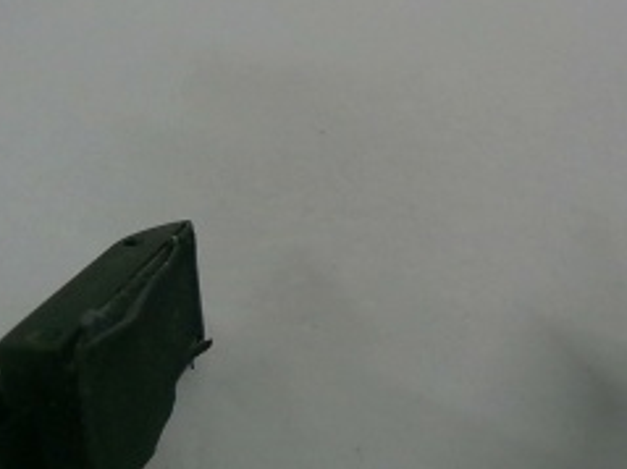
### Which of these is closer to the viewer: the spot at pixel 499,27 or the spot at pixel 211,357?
the spot at pixel 211,357

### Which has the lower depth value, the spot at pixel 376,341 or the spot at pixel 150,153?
The spot at pixel 376,341 is closest.

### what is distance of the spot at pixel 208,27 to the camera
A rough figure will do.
Close to 160 mm.

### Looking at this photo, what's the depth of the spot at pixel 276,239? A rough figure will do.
Roughly 128 mm.

